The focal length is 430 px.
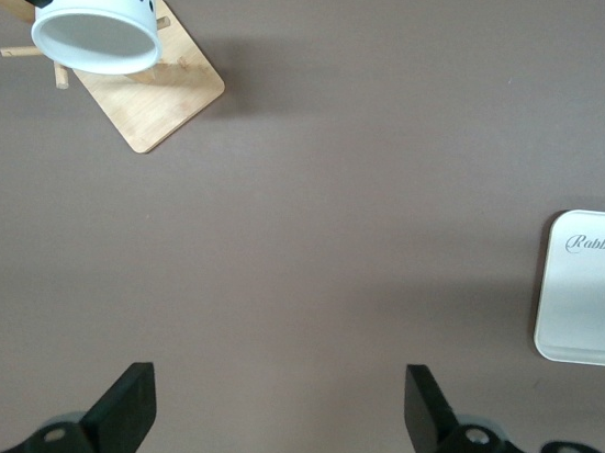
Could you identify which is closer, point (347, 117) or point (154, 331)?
point (347, 117)

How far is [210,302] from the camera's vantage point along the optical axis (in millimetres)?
628

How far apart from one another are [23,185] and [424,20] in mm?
617

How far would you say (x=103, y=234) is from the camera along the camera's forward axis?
0.624 metres

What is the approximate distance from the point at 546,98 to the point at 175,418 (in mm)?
713

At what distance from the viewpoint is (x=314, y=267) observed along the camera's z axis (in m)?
0.616

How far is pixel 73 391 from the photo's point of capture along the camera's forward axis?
2.141 ft

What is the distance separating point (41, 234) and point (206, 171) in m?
0.266

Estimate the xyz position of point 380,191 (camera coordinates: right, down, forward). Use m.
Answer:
(0.110, -0.050, 0.601)

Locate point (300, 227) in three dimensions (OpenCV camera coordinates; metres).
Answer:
(-0.003, 0.002, 0.611)

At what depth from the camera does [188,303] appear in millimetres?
630

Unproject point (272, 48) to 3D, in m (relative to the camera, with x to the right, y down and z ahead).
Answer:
(-0.041, -0.246, 0.586)

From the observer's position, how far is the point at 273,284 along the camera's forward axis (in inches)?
24.46

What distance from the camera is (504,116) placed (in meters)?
0.582

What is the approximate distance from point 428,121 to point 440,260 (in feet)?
0.648

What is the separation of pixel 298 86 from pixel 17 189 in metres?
0.436

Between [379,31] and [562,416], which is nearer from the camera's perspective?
[379,31]

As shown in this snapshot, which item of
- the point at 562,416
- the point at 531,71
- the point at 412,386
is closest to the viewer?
the point at 412,386

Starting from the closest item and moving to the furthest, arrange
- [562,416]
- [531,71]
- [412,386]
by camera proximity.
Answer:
[412,386]
[531,71]
[562,416]

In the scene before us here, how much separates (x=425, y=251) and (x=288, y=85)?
0.999 feet

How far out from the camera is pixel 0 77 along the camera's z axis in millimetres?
606

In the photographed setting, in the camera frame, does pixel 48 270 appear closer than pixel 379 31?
No

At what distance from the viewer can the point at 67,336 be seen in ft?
2.110
